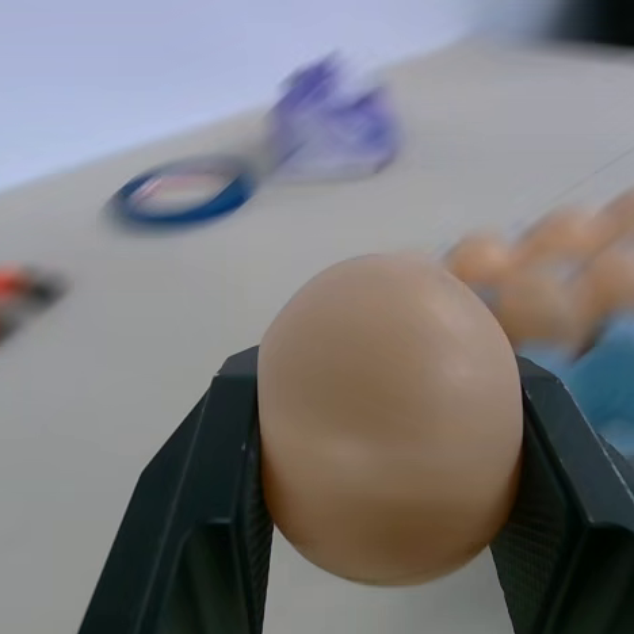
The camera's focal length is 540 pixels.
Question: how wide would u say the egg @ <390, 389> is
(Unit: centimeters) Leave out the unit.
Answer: 3.4

